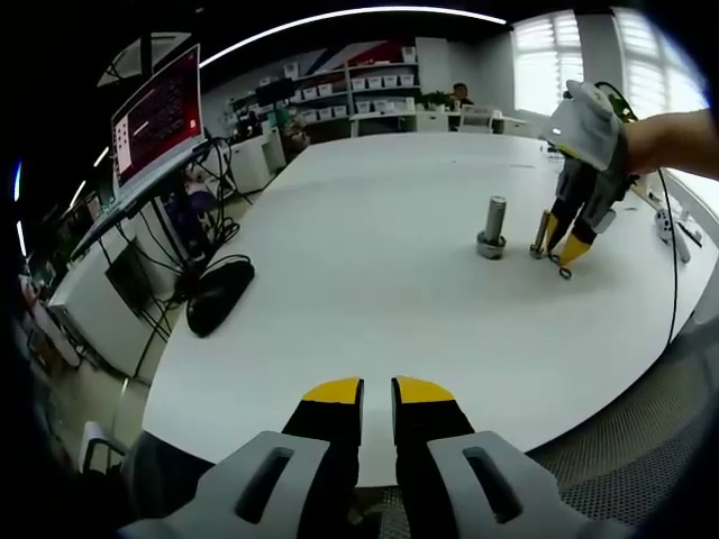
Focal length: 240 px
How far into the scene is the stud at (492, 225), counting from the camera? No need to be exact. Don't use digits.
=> two hundred thirty-one millimetres
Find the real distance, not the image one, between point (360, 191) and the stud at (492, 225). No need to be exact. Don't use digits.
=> two hundred seventy-five millimetres
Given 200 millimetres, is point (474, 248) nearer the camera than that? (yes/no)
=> no
